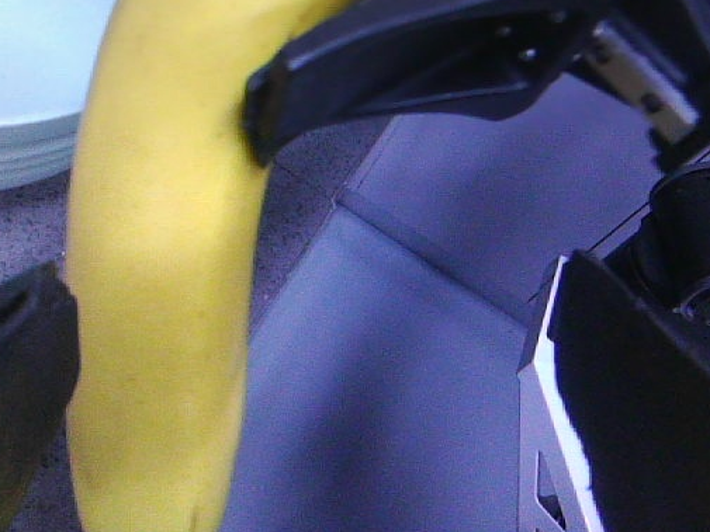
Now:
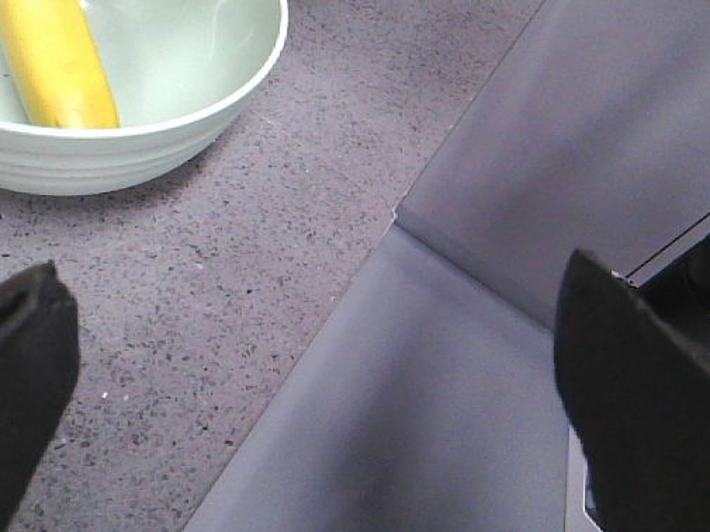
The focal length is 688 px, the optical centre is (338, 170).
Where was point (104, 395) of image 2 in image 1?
hidden
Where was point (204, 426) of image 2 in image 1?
hidden
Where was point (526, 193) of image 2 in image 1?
[482, 177]
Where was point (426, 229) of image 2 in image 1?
[384, 217]
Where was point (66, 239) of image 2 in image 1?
out of view
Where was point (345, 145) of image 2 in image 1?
hidden
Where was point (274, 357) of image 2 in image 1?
hidden
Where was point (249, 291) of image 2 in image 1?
hidden
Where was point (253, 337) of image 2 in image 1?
hidden
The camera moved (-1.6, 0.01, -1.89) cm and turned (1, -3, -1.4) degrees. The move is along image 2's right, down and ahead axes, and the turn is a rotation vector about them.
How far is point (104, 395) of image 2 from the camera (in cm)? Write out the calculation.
Same point in image 1: hidden, so can't triangulate
Estimated depth: about 28.5 cm
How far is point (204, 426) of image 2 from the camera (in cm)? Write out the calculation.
Same point in image 1: hidden, so can't triangulate
Estimated depth: about 29.0 cm
